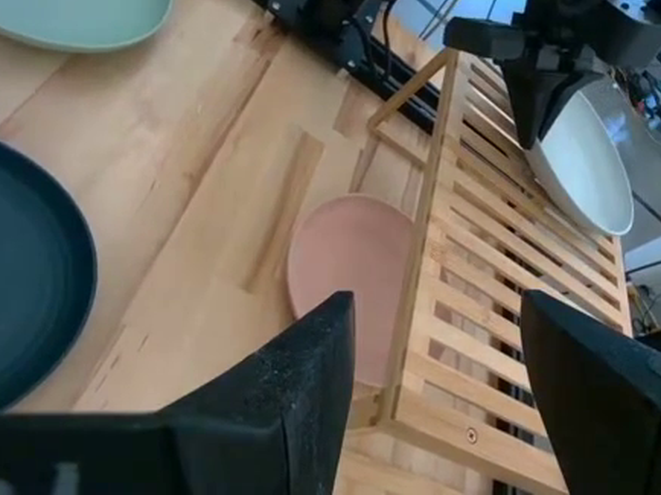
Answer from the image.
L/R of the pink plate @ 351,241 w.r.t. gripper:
left
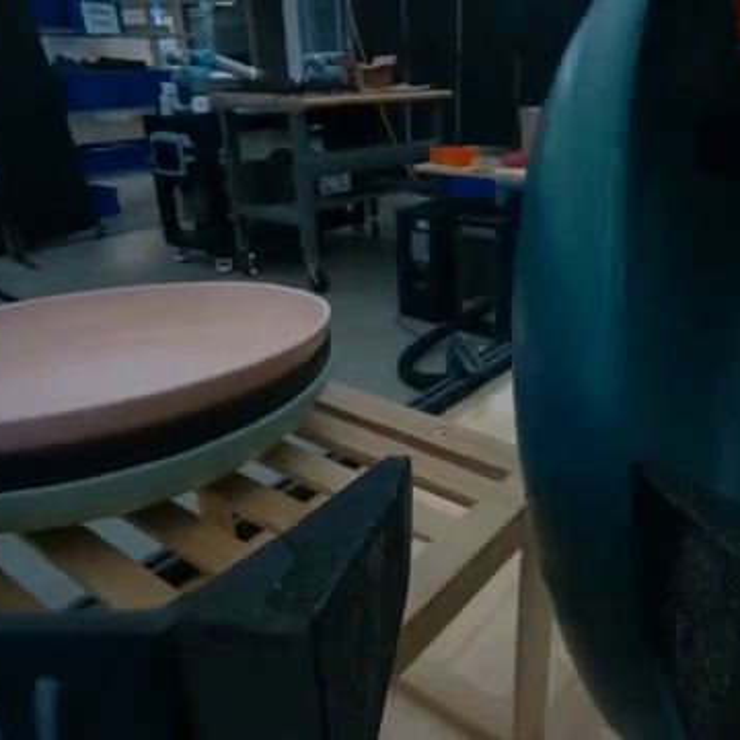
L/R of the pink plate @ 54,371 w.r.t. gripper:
left
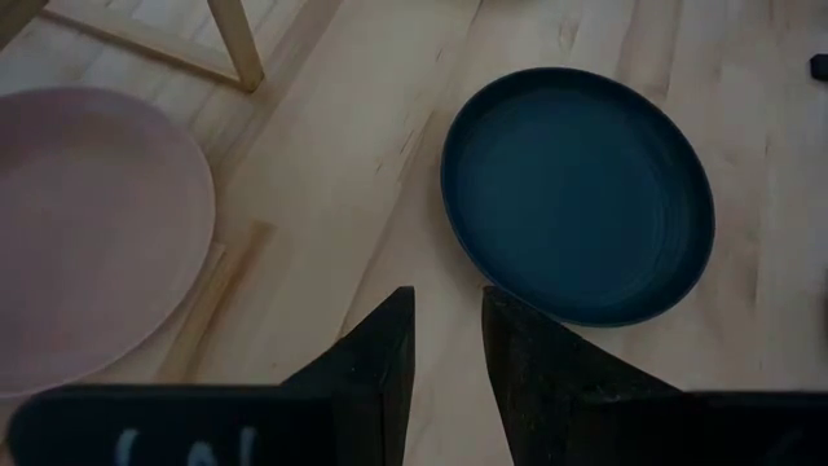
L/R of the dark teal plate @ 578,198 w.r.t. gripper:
right
